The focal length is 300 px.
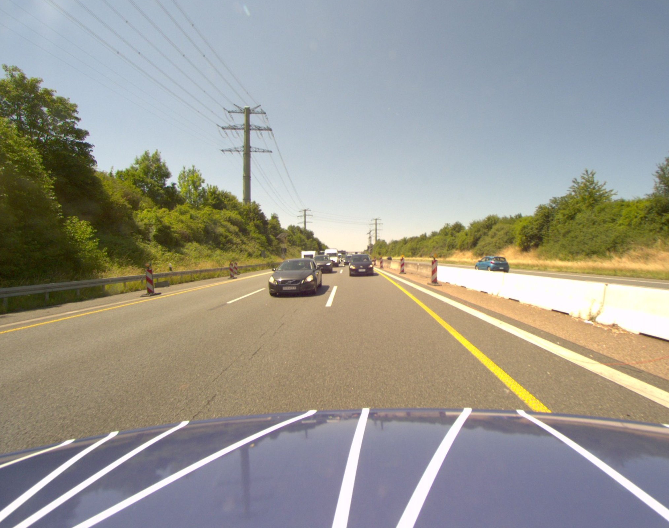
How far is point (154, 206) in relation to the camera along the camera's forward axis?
1480 inches

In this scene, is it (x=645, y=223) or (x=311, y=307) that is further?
(x=645, y=223)

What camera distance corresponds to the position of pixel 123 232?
27.1 m

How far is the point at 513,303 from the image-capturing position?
8.75m

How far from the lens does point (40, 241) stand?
1520 centimetres

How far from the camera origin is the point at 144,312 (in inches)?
408

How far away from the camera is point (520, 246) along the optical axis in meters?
47.2

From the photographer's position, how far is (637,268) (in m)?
21.1

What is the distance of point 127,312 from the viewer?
35.6ft

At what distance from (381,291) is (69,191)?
22.7 meters

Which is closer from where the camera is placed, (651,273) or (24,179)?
(24,179)

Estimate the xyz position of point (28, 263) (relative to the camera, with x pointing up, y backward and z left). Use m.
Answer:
(0.04, -14.88, 13.30)

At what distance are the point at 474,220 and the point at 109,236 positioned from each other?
70.8 meters

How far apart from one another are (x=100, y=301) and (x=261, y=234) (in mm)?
45303

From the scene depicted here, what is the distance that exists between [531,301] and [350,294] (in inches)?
267

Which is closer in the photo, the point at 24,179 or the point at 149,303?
the point at 149,303

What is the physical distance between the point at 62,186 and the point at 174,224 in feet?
26.1

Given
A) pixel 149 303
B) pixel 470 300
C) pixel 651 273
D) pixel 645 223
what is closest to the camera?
pixel 470 300

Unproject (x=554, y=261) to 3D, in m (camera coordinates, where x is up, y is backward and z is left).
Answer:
(0.30, -32.93, -26.07)

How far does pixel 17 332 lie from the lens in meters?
8.37

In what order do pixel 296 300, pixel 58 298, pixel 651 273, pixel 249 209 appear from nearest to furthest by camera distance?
pixel 296 300, pixel 58 298, pixel 651 273, pixel 249 209

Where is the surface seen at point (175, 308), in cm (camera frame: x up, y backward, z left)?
(-152, -1101, 534)

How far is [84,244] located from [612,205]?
47625mm
